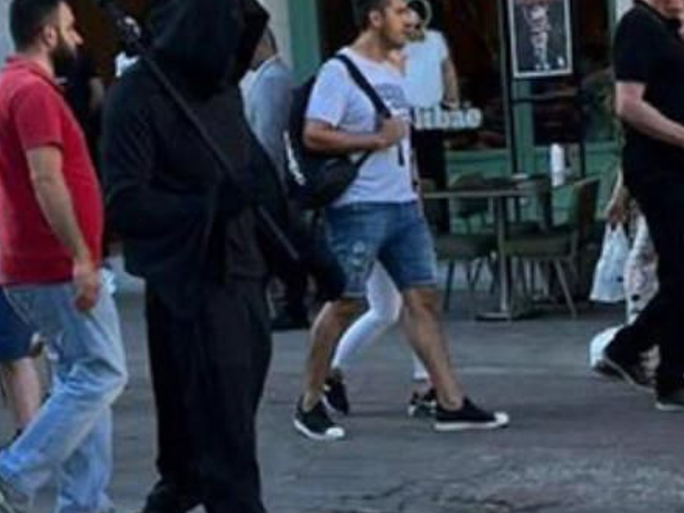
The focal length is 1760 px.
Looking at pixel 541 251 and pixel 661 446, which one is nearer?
pixel 661 446

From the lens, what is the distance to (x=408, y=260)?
6945 millimetres

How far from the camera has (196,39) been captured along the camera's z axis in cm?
468

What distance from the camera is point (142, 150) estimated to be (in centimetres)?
475

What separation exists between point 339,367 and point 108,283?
69.0 inches

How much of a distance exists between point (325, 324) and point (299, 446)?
527 mm

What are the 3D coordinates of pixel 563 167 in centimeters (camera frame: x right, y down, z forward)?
(137, -56, 1093)

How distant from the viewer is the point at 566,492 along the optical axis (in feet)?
19.8

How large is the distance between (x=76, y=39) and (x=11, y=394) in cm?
148

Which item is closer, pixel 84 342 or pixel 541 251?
pixel 84 342

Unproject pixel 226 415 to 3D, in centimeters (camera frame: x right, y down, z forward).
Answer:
(-30, 41, 462)

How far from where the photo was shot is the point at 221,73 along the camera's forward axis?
15.6 feet

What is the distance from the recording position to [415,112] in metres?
11.0

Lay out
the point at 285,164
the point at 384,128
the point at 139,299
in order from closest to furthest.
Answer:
the point at 384,128 → the point at 285,164 → the point at 139,299

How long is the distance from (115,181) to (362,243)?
2.21m

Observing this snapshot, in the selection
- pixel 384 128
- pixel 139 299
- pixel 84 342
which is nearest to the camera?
pixel 84 342

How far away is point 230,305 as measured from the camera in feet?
15.3

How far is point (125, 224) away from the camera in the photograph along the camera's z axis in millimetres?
4762

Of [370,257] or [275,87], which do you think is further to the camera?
[275,87]

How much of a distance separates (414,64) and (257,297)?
6.58m

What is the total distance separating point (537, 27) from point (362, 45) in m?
5.49

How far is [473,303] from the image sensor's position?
1074cm

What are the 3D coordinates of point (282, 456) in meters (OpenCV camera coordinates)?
(-0.23, 0.77, 6.89)
